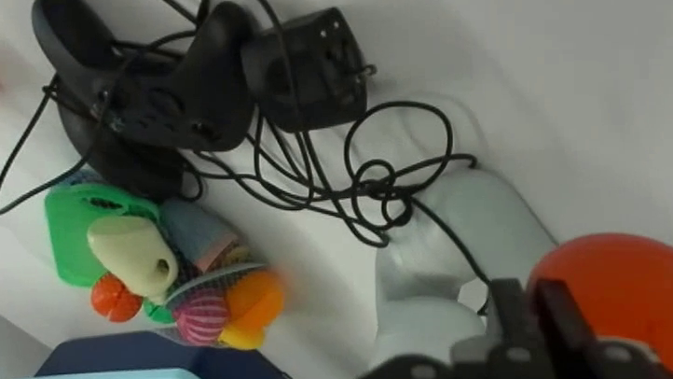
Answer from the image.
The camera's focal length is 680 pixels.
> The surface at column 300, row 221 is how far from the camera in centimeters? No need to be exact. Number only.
60
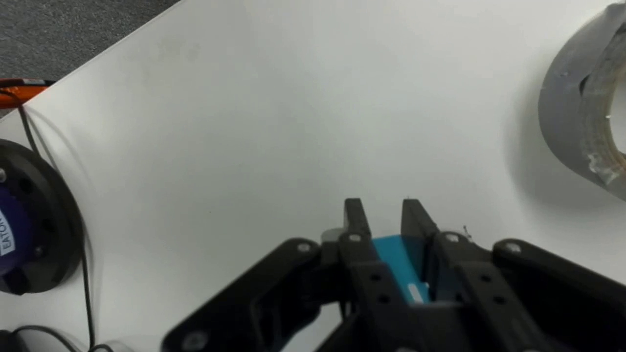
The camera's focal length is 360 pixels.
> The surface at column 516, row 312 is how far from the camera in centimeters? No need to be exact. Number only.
8
